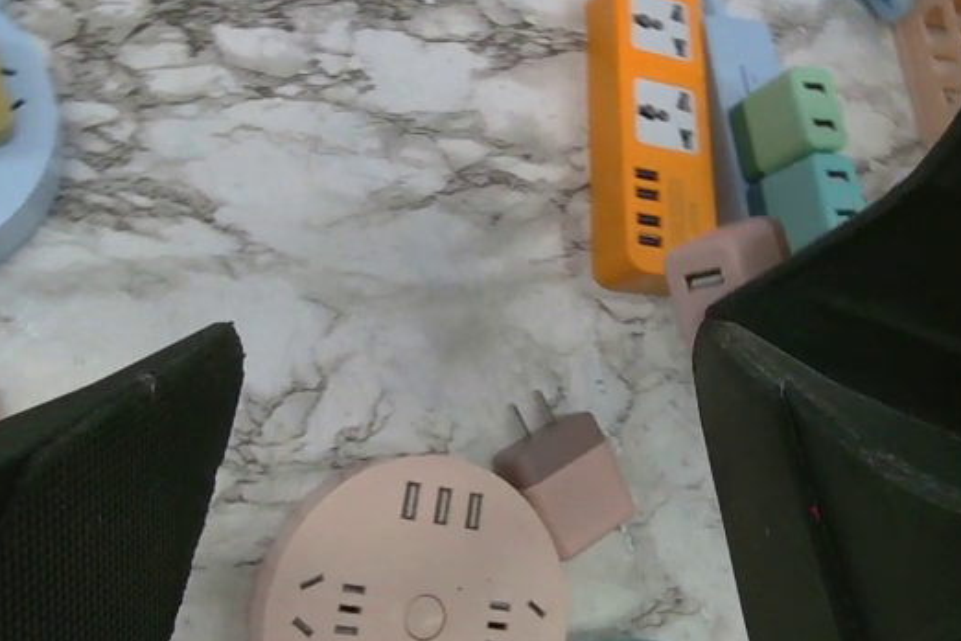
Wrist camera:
Input: Which vertical line of a 3x3 composition grid lies farther from the orange power strip at (652, 183): right or left?
Output: left
Input: Would pulling the orange power strip at (652, 183) to the left bring it closer to the centre of the photo?
Output: yes
